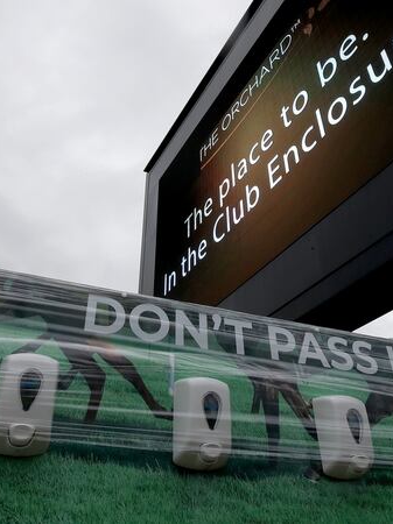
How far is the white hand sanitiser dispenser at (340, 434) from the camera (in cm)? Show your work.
Endpoints: (337, 394), (349, 479)
Real size ≈ 25.9 cm
Apparent size = √((349 − 337)² + (479 − 394)²) = 86 px
Focal length ≈ 520 px
Distance from the camera = focal length × real size / apparent size = 520 × 25.9 / 86 = 156.6 cm
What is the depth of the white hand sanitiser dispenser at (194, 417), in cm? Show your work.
Endpoints: (202, 377), (201, 470)
Real size ≈ 25.6 cm
Apparent size = √((202 − 201)² + (470 − 377)²) = 93 px
Distance from the camera = focal length × real size / apparent size = 520 × 25.6 / 93 = 143.1 cm
